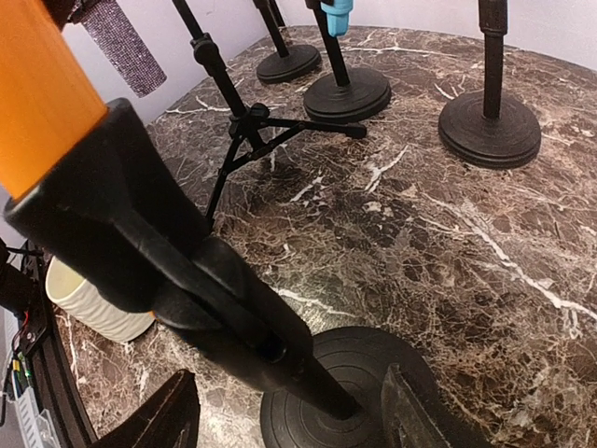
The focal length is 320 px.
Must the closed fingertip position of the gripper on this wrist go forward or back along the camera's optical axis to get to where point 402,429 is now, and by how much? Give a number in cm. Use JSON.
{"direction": "back", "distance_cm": 2.8}

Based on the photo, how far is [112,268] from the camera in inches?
2.50

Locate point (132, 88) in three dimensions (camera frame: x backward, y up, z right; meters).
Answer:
(-0.269, 0.134, -0.154)

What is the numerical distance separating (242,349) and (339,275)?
18.7 cm

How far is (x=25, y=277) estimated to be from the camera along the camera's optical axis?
0.351 meters

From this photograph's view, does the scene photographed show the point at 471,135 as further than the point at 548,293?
Yes

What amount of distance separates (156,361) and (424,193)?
277 mm

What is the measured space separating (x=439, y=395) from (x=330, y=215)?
0.566 feet

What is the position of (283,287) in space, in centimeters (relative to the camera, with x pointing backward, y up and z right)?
(-25.3, -5.0, -0.5)

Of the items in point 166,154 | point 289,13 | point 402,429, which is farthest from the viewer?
point 289,13

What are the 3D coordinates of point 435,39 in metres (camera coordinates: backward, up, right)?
(-0.412, 0.293, 0.230)

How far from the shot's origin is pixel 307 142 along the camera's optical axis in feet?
1.155

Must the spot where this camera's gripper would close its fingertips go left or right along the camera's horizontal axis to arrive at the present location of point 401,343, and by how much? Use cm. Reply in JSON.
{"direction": "right", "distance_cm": 7.0}

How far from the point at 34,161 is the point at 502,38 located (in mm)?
296

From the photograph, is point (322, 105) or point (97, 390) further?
point (322, 105)

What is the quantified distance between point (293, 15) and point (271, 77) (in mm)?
332

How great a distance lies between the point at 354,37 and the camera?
495 millimetres

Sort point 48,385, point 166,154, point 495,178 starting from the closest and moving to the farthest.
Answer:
point 495,178
point 48,385
point 166,154

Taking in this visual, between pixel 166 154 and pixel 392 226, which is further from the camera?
pixel 166 154

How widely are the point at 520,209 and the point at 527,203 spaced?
10mm

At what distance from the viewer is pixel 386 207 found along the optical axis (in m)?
0.264

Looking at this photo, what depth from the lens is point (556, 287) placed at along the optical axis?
17.0 cm

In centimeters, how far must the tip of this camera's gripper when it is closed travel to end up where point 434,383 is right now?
12.4

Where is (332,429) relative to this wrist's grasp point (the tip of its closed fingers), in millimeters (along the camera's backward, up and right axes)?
(-66, -68, 25)

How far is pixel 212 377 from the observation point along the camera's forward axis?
8.83 inches

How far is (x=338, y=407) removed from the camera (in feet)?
0.440

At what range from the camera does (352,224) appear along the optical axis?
0.266m
